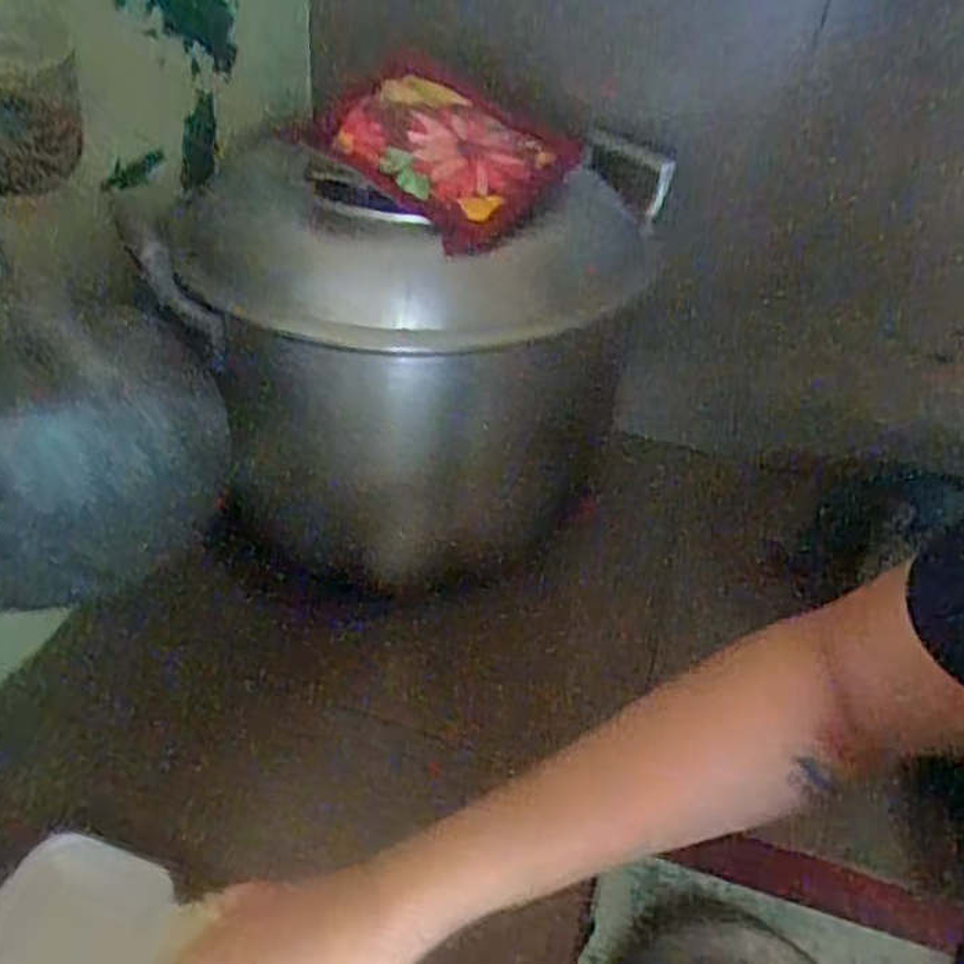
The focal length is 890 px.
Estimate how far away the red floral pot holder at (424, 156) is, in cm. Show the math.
Endpoints: (359, 81), (531, 217)
Actual size ≈ 17.1 cm
Size in the image = √((531 − 359)² + (217 − 81)²) = 219 px
Depth = focal length × actual size ÷ size in the image = 890 × 17.1 ÷ 219 = 69.5 cm
